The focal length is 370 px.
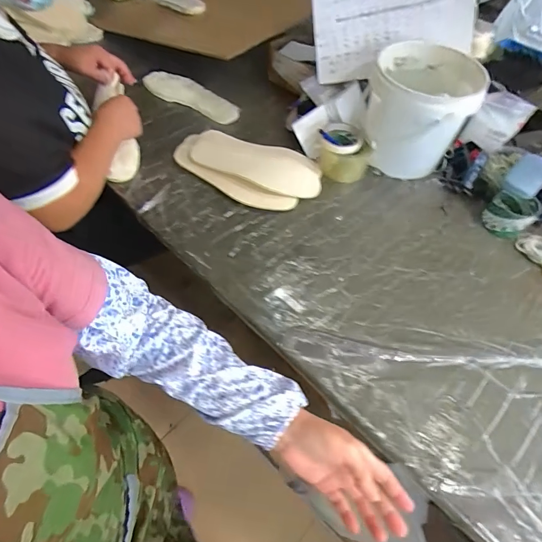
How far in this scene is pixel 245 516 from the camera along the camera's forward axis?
1078mm

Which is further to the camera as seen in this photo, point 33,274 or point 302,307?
point 302,307

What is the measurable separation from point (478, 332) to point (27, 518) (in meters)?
0.626

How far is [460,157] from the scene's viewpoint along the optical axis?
0.801m

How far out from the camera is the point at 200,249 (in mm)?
672

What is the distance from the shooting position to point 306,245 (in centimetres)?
68.9

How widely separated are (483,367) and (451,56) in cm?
59.7

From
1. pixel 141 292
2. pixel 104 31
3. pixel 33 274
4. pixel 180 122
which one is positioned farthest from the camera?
pixel 104 31

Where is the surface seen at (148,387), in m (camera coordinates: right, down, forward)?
(-0.401, 0.382, 1.220)

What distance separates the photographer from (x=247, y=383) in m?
0.389

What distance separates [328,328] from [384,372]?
4.25 inches

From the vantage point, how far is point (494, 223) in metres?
0.728

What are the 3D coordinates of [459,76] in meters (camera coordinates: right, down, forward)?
(0.393, -0.404, 0.775)

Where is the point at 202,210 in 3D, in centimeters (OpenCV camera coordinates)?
(-13.4, -11.9, 72.7)

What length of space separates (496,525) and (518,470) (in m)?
0.079

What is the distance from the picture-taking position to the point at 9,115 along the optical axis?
49.5 centimetres

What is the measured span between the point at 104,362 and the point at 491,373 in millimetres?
550

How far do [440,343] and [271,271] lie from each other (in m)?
0.302

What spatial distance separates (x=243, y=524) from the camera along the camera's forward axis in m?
1.066

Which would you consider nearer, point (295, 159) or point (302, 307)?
point (302, 307)

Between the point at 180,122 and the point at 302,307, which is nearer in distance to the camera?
the point at 302,307

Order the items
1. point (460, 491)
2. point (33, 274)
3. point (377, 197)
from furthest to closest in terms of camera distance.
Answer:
point (377, 197)
point (460, 491)
point (33, 274)

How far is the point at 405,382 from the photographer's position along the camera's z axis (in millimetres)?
562
